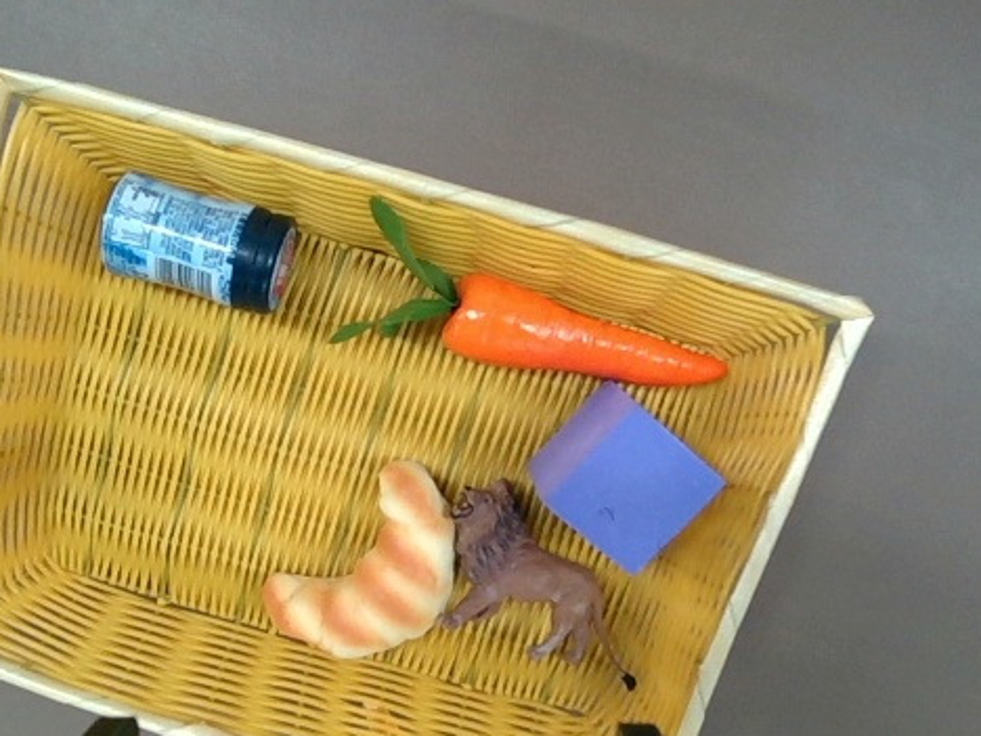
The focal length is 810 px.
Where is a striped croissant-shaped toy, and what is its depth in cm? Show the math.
Pixel: (388, 600)
Opposite edges: (307, 643), (445, 509)
Span in pixels = √((445 - 307)² + (643 - 509)²) = 192 px
Physical span ≈ 10.3 cm
Depth = focal length · physical span / span in pixels = 810 · 10.3 / 192 = 43.5 cm
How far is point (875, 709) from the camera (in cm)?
45.9
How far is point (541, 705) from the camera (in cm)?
45.6
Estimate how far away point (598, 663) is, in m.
0.446
